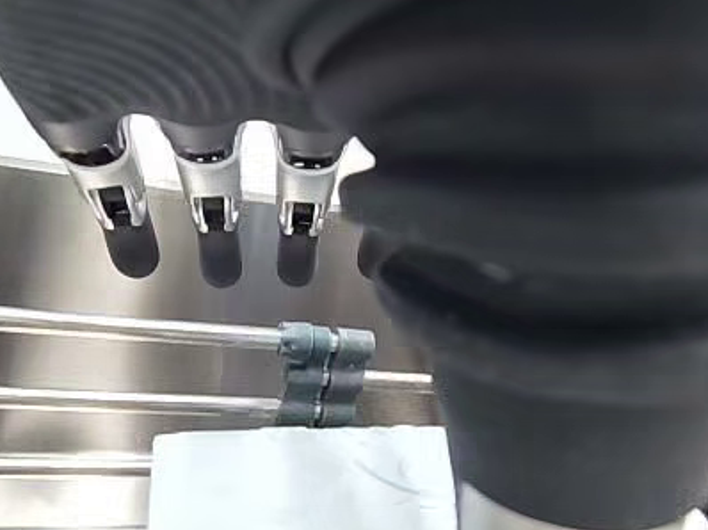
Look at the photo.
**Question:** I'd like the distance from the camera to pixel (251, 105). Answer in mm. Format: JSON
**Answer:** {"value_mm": 86}

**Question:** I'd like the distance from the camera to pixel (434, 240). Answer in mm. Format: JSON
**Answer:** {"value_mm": 64}

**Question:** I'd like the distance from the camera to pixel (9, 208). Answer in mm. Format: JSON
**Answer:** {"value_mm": 311}

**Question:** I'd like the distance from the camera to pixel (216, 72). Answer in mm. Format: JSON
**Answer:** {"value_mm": 76}

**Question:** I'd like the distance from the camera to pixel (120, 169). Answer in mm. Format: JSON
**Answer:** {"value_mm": 140}

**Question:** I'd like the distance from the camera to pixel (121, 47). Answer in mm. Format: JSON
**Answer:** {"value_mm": 73}

